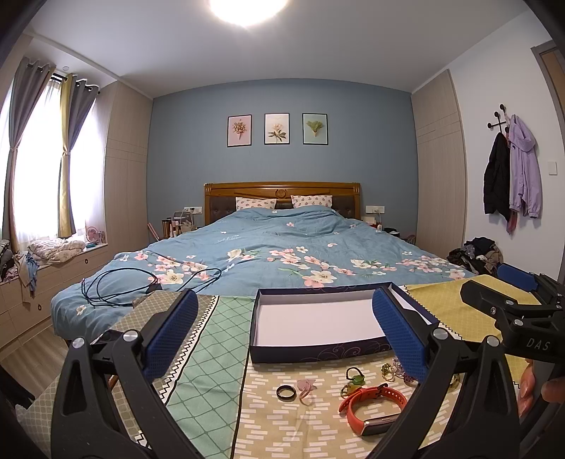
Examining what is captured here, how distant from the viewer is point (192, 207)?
2545 mm

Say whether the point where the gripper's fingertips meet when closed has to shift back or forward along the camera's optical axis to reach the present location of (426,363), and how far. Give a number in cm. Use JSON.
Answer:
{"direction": "back", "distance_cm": 7.6}

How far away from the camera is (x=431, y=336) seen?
6.0 centimetres

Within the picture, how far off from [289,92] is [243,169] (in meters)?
1.132

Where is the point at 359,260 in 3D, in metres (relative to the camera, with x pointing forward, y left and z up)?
(1.024, -0.367, -0.163)

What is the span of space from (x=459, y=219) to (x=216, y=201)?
2657mm

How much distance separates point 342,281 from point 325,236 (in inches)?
34.76

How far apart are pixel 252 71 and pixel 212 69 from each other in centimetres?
47.9

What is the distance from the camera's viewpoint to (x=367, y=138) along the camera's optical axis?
237.5 cm

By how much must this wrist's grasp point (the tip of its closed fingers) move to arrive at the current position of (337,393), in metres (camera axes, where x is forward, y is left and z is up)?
(0.063, -0.061, -0.159)

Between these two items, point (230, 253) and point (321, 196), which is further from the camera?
point (321, 196)

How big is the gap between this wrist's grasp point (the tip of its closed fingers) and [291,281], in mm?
549

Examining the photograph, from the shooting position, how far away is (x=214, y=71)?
1.971m

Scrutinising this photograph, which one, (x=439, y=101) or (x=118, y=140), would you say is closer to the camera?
(x=439, y=101)

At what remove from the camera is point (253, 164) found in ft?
8.057

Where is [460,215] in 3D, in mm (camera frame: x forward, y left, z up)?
(1640, -1746, 117)

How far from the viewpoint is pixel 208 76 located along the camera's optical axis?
2071 mm

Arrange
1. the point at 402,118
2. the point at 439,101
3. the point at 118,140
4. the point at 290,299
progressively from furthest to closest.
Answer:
the point at 402,118 → the point at 118,140 → the point at 439,101 → the point at 290,299

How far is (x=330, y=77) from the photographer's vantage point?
222.2 centimetres

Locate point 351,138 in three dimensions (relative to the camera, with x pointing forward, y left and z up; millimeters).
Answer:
(2383, -805, 1068)

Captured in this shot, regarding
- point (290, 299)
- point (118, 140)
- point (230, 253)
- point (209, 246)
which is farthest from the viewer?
point (118, 140)

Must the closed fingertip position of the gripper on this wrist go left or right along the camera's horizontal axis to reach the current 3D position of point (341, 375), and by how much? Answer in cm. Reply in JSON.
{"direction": "right", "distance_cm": 7.3}

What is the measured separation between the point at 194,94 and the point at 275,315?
3.006m

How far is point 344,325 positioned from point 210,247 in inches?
38.57

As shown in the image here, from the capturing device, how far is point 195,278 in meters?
0.818

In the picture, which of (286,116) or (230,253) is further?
(286,116)

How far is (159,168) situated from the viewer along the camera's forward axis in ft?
8.167
